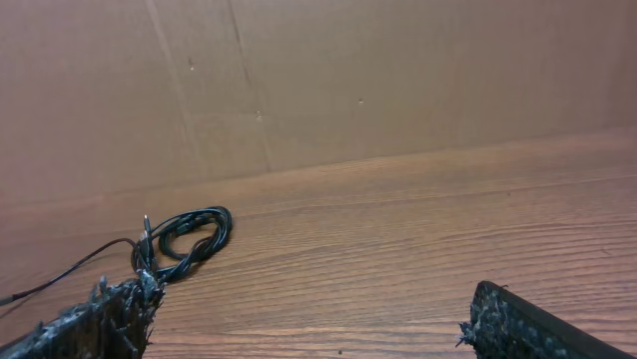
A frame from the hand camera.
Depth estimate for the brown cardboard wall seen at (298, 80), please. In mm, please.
574 mm

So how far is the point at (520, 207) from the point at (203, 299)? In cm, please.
39.8 cm

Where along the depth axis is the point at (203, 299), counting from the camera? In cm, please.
36.2 cm

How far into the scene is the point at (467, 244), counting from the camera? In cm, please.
36.4 cm

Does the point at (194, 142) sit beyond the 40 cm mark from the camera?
yes

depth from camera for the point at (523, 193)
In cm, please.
43.2 cm

